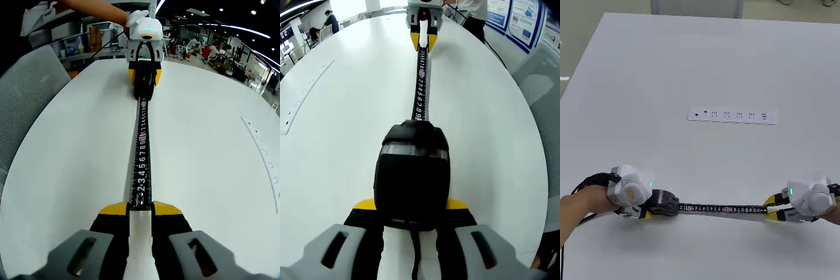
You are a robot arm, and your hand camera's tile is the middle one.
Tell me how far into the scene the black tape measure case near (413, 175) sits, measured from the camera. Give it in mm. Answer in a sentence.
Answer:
The range from the camera to the black tape measure case near (413, 175) is 68 millimetres.
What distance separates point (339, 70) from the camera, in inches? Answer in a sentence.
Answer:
The estimated depth of point (339, 70) from the camera is 9.9 inches.
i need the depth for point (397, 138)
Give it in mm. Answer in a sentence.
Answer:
Point (397, 138) lies at roughly 73 millimetres from the camera.
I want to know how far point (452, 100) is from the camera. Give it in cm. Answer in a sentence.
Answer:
Point (452, 100) lies at roughly 19.1 centimetres from the camera.
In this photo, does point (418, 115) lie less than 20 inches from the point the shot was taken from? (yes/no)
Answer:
yes
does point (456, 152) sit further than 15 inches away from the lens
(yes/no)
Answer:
no
